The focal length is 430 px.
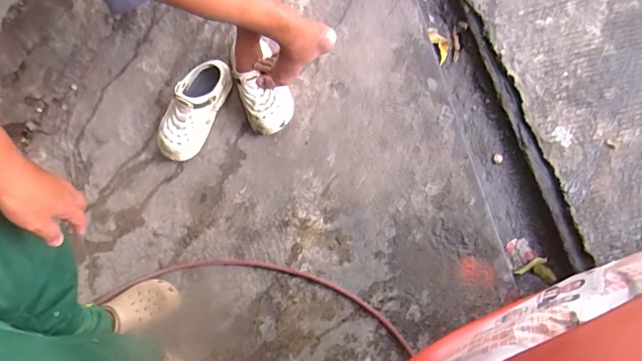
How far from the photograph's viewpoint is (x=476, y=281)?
3.531 feet

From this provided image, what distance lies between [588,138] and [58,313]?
129.6 cm

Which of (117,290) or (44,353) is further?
(117,290)

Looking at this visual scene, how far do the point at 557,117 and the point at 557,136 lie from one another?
0.051m

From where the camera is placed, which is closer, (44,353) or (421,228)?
(44,353)

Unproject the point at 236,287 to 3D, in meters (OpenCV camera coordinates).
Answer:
(-0.224, 0.281, 1.132)

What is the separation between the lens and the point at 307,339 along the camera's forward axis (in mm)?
1072

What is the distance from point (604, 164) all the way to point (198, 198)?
1.082m

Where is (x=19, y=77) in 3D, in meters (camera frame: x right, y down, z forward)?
(-0.822, -0.281, 1.171)

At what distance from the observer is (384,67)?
121.2 centimetres

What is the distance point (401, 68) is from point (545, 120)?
406 millimetres

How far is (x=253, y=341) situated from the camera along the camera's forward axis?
1080 mm

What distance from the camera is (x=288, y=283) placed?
110.9 cm

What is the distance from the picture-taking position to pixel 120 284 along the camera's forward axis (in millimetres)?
1143

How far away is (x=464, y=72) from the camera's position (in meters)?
1.231

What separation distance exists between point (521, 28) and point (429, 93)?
1.065 ft

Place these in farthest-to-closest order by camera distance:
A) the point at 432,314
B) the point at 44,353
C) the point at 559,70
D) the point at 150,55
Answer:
the point at 150,55 > the point at 559,70 > the point at 432,314 > the point at 44,353

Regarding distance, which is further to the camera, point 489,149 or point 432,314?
point 489,149

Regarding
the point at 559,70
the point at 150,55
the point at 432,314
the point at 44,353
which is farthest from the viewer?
the point at 150,55

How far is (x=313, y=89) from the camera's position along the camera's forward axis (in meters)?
1.230

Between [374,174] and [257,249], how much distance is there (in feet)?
1.222

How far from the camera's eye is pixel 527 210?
1.142 m

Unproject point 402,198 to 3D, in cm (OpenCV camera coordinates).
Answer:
(21.5, 4.8, 112.4)
